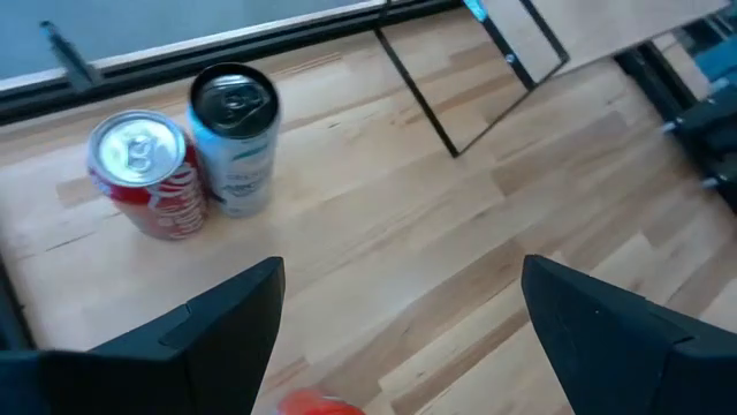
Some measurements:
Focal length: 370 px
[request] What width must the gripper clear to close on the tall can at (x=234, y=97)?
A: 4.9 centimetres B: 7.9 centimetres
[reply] A: 4.9 centimetres
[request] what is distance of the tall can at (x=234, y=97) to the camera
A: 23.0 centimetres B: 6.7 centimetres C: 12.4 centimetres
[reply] A: 23.0 centimetres
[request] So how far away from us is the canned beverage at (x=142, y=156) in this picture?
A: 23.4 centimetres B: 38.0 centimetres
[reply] A: 23.4 centimetres
